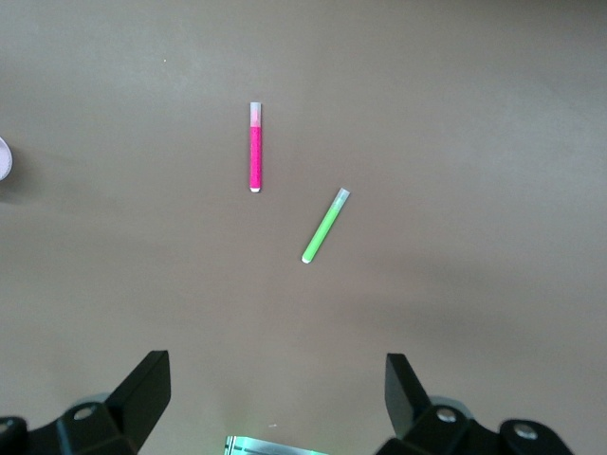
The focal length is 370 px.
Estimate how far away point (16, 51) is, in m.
0.545
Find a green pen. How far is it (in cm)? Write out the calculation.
Pixel: (327, 222)
Edges: (304, 262), (345, 190)
Apparent size = sqrt((345 - 304)**2 + (262 - 190)**2) = 83 px
True size ~ 13.3 cm
Distance = focal length * true size / apparent size = 370 * 13.3 / 83 = 59.3 cm
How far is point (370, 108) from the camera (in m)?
0.545
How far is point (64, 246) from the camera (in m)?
0.609
